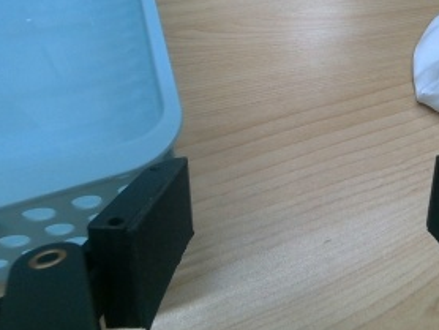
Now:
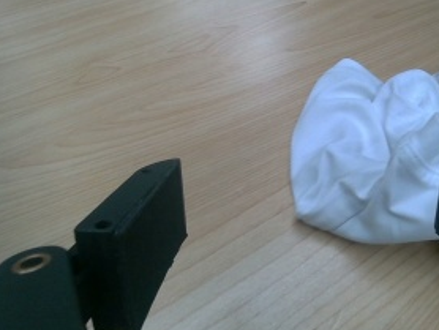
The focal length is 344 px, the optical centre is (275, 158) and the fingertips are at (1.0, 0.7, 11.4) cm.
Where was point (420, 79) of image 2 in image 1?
out of view
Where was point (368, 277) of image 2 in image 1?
out of view
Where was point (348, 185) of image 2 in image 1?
out of view
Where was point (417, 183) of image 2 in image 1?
out of view
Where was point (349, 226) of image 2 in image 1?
out of view
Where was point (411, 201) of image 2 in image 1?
out of view
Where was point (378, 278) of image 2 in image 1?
out of view
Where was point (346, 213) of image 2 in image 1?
out of view
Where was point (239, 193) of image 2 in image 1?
[373, 79]
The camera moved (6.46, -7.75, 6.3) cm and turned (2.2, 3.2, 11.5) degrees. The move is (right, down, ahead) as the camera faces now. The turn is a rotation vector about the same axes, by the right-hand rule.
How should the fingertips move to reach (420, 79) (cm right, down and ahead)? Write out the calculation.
In image 1: out of view, so can't triangulate
Depth ≈ 21.5 cm
Right of the camera = (x − centre x) × depth / focal length = (420 − 275) × 21.5 / 344 = 9.1 cm
Down from the camera = (y − centre y) × depth / focal length = (79 − 158) × 21.5 / 344 = -4.9 cm
From the fingertips = (right, down, depth) − fingertips = (9.1, -4.9, 21.5) − (1.0, 0.7, 11.4) = (8.1, -5.6, 10.1) cm
Would the fingertips close on that exact spot? no
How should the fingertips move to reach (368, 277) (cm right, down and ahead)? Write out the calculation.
In image 1: out of view, so can't triangulate
Depth ≈ 16.2 cm
Right of the camera = (x − centre x) × depth / focal length = (368 − 275) × 16.2 / 344 = 4.4 cm
Down from the camera = (y − centre y) × depth / focal length = (277 − 158) × 16.2 / 344 = 5.6 cm
From the fingertips = (right, down, depth) − fingertips = (4.4, 5.6, 16.2) − (1.0, 0.7, 11.4) = (3.4, 4.9, 4.8) cm
Would the fingertips close on that exact spot? no
